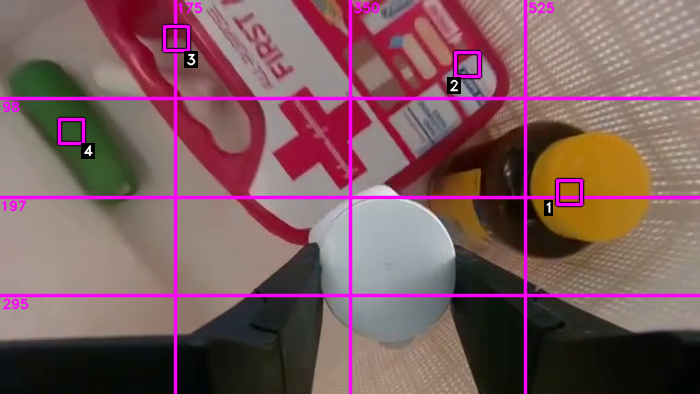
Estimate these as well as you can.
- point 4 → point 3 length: 98 millimetres
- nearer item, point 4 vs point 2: point 2
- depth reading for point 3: 200 millimetres
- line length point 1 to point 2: 87 millimetres
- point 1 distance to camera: 146 millimetres
